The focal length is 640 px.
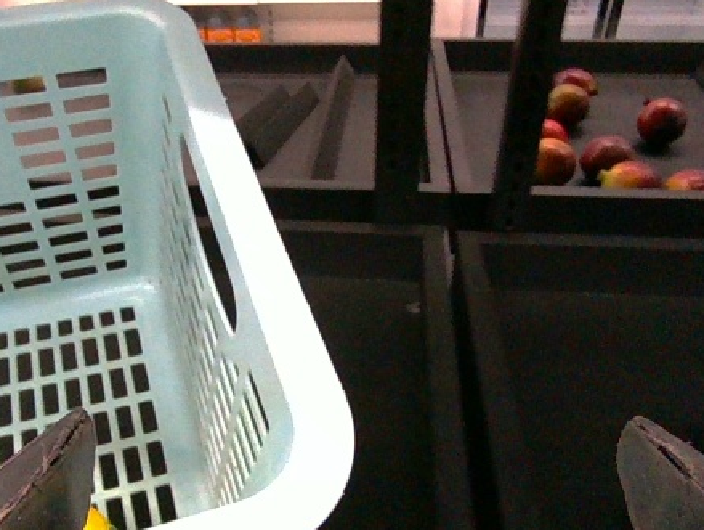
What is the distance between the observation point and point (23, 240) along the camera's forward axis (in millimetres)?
383

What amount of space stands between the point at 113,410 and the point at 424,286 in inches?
16.36

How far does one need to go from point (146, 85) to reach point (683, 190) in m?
0.794

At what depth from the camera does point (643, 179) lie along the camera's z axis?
3.036 ft

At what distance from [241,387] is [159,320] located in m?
0.183

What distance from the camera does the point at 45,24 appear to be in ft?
1.035

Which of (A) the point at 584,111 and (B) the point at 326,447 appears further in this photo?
(A) the point at 584,111

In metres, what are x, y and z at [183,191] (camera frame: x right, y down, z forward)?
(-0.083, -0.036, 0.312)

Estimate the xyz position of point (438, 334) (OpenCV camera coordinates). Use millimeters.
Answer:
(87, 71, 653)

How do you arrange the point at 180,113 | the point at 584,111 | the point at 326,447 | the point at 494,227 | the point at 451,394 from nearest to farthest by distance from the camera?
the point at 326,447
the point at 180,113
the point at 451,394
the point at 494,227
the point at 584,111

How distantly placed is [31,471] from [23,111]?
326 mm

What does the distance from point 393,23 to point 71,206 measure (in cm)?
46.2

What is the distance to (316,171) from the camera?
1.013 metres

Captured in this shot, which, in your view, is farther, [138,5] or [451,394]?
[451,394]

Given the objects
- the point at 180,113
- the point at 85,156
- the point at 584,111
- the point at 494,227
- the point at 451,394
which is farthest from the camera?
the point at 584,111

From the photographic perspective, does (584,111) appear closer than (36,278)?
No

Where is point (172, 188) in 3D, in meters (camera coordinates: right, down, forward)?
(-0.097, -0.041, 0.340)

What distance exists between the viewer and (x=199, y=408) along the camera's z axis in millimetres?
354

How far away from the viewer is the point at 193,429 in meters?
0.370

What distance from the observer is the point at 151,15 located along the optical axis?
0.322 meters

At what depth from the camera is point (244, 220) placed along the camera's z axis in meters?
0.247

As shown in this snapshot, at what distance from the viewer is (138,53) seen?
0.333 m

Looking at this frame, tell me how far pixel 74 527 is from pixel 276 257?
0.157 m
